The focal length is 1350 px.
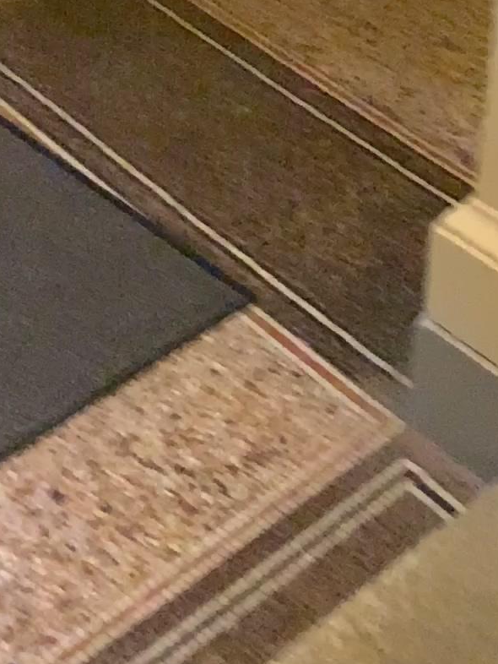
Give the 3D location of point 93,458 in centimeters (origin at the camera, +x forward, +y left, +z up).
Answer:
(255, 29, -24)

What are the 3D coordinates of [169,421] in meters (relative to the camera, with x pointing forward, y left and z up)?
(2.61, 0.15, -0.17)

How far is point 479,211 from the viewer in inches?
84.6

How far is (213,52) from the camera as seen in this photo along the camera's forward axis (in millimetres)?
3568

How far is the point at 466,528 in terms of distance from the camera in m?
2.22

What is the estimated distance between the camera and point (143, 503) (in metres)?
2.47

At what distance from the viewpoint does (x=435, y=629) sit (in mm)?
2083

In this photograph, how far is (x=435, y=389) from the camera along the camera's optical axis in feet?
8.02

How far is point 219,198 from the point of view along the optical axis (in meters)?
3.11

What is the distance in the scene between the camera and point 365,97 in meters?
3.39

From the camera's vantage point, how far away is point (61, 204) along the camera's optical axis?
310 cm

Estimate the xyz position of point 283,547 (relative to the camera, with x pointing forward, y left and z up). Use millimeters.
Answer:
(2382, -61, -383)
